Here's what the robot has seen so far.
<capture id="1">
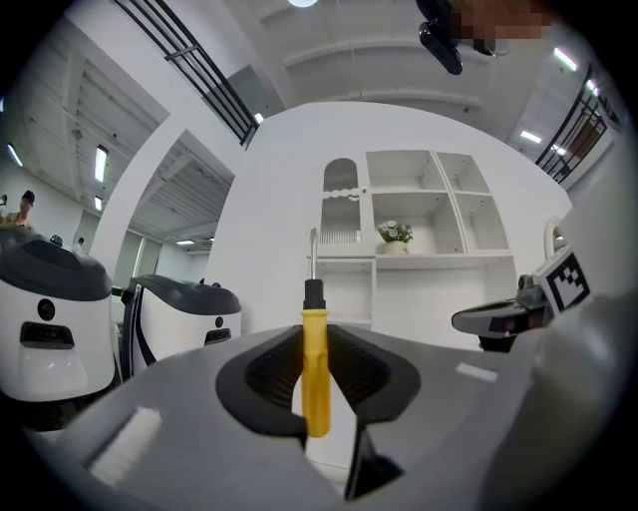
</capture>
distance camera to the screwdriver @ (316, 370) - 9.6 centimeters
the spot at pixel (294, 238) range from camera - 101.0 centimeters
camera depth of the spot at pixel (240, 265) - 110.7 centimeters
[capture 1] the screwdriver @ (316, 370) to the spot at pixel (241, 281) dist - 112.8 centimeters
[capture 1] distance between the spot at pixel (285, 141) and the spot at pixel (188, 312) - 178.8 centimeters
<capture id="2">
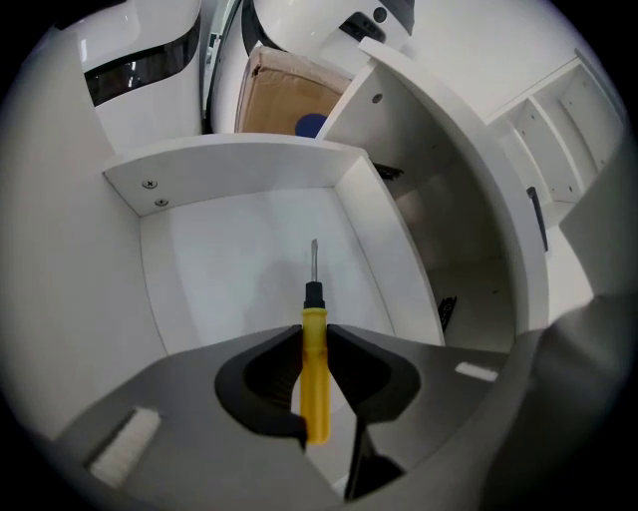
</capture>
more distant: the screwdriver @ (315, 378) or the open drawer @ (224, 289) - the open drawer
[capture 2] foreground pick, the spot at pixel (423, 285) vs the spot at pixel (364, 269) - the spot at pixel (423, 285)
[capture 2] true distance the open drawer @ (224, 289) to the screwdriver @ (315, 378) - 11.8 centimeters
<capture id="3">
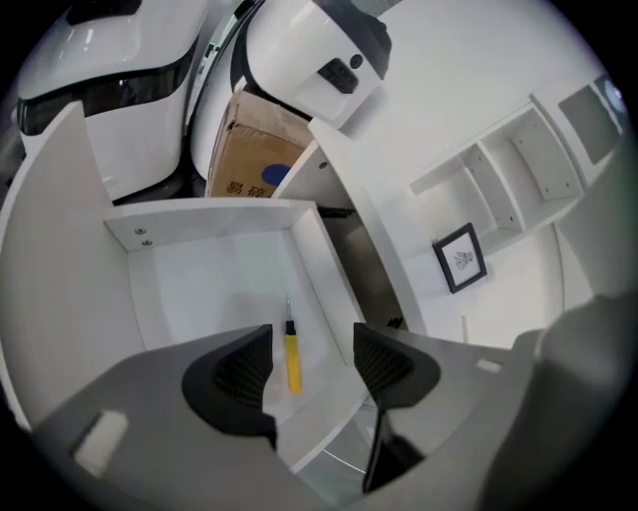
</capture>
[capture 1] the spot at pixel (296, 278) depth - 92.2 centimeters
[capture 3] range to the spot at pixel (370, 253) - 59.0 centimeters
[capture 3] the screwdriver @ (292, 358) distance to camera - 19.9 centimeters
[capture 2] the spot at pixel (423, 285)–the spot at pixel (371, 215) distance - 11.8 centimeters
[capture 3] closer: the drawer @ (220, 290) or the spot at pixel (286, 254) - the drawer @ (220, 290)
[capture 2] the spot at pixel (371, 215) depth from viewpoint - 20.4 centimeters
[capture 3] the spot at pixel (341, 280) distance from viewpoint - 23.9 centimeters
